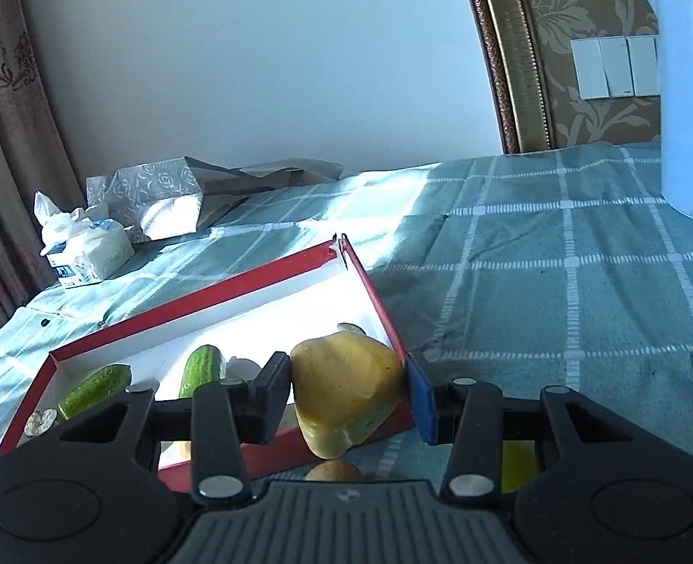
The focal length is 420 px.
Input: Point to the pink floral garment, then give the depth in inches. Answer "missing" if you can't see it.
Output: missing
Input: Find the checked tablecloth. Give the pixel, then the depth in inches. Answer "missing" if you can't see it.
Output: 579,307, 10.0 inches
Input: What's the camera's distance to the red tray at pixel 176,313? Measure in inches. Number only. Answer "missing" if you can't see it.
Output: 14.2
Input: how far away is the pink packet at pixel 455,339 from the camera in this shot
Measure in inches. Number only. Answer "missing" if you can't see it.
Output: missing
